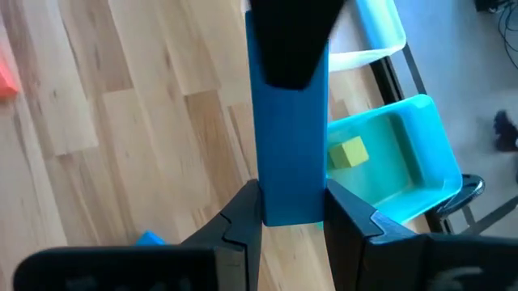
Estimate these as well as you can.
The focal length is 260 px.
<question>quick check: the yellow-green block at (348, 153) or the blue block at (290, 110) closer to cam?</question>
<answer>the blue block</answer>
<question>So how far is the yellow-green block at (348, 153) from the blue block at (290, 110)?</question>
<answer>0.25m</answer>
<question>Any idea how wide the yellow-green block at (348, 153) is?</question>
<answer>0.03m</answer>
